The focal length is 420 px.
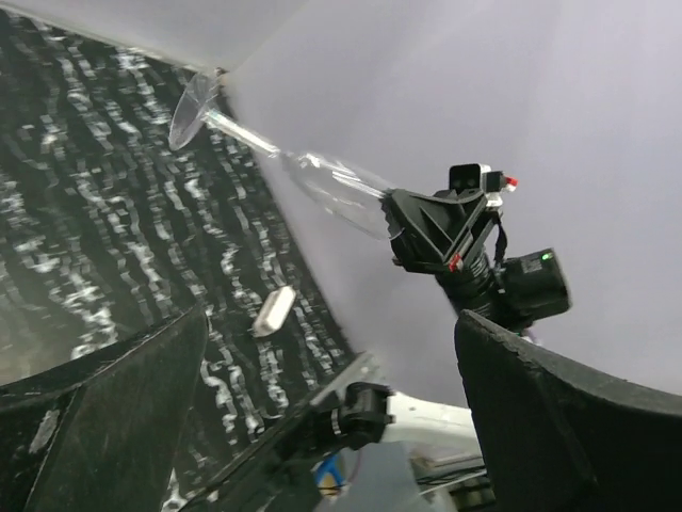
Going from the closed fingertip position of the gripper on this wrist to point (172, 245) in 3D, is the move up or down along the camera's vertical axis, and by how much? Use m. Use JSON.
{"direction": "up", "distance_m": 0.039}

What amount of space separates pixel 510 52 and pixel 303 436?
0.735 metres

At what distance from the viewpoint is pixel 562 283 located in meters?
0.417

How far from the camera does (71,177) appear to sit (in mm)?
544

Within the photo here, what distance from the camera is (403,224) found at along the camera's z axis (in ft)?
1.234

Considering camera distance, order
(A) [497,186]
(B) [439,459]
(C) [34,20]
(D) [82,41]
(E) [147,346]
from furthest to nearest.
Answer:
1. (B) [439,459]
2. (D) [82,41]
3. (C) [34,20]
4. (A) [497,186]
5. (E) [147,346]

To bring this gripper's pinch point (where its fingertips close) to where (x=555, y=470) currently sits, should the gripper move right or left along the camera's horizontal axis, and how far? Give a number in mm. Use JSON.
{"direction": "right", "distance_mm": 45}

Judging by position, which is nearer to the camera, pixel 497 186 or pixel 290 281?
pixel 497 186

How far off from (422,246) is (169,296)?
14.94 inches

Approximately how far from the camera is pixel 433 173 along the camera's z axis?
0.825m

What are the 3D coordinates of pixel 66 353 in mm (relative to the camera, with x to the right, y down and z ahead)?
(-288, 102, 447)

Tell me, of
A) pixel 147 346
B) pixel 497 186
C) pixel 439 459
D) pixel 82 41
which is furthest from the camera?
pixel 439 459

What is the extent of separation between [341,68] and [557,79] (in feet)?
1.380

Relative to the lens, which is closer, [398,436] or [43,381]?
[43,381]

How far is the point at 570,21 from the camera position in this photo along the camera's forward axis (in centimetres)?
66.9

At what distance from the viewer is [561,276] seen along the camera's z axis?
0.415 metres

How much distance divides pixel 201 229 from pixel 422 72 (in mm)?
510

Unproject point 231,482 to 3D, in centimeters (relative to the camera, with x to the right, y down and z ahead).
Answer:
(-13.2, 29.1, 53.8)

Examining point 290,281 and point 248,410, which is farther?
point 290,281

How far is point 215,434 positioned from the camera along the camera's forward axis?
21.68 inches

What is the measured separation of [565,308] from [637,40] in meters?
0.485

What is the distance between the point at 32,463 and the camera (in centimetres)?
6.4

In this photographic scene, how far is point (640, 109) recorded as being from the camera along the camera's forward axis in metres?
0.646

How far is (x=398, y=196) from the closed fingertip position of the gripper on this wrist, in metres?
0.237

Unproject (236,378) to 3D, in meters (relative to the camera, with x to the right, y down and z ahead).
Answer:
(-0.145, 0.177, 0.620)

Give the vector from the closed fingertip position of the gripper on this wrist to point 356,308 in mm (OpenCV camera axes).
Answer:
(55, 95, 804)

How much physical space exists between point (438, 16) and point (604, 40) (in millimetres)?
282
